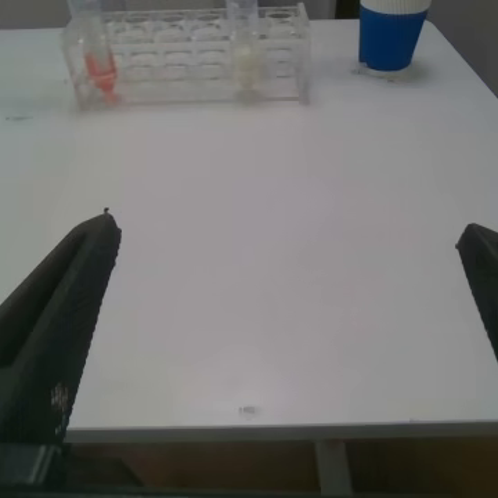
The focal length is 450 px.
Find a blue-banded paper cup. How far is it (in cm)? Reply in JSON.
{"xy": [379, 35], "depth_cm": 47.2}
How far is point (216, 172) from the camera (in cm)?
38.8
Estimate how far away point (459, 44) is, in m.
1.49
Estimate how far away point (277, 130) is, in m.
0.43
